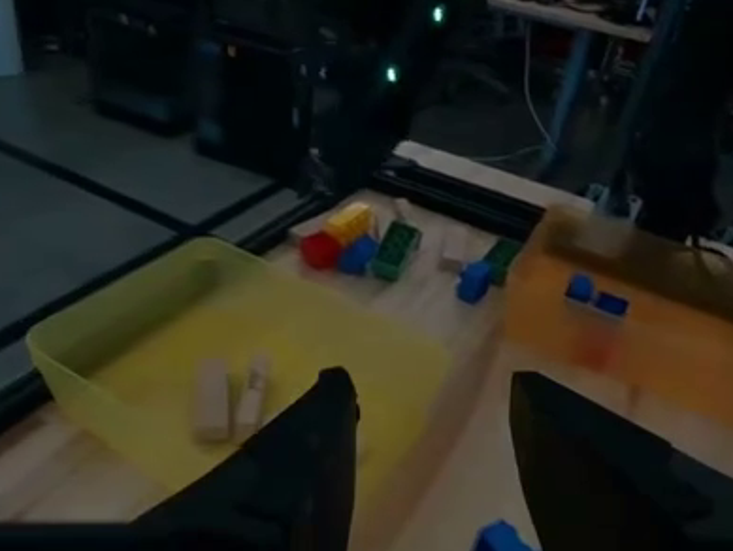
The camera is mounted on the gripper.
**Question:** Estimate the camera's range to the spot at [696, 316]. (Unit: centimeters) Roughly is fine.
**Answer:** 64 centimeters

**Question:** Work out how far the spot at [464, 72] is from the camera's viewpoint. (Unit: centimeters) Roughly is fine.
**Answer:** 384 centimeters

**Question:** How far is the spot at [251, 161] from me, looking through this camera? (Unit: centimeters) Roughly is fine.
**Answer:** 275 centimeters

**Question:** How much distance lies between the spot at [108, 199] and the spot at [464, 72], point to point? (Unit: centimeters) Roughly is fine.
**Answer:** 236 centimeters

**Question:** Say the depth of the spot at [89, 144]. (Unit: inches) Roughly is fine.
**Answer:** 110 inches

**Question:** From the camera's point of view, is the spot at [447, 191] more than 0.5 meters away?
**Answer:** yes

